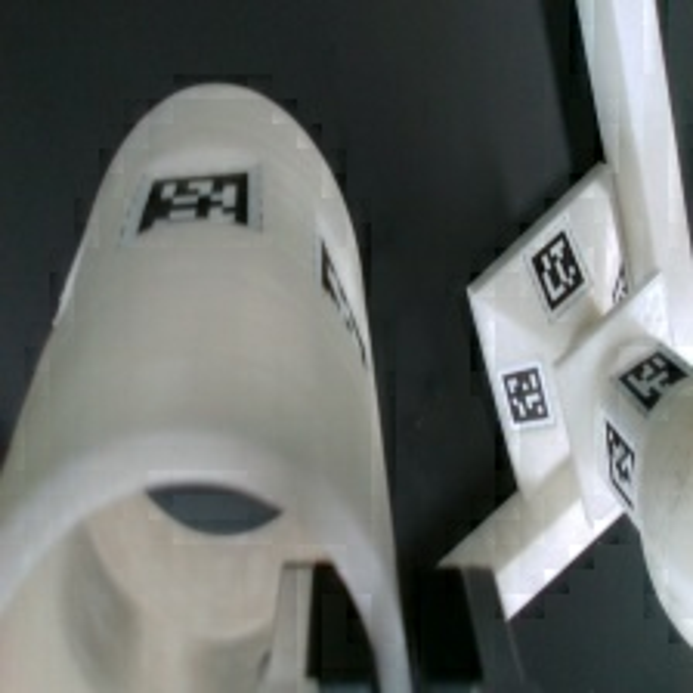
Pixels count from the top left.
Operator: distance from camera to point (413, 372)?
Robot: 287 mm
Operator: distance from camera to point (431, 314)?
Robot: 282 mm
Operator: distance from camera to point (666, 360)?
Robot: 212 mm
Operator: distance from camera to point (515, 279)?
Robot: 270 mm
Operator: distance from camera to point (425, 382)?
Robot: 289 mm
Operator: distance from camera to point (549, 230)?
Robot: 270 mm
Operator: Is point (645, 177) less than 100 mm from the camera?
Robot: no
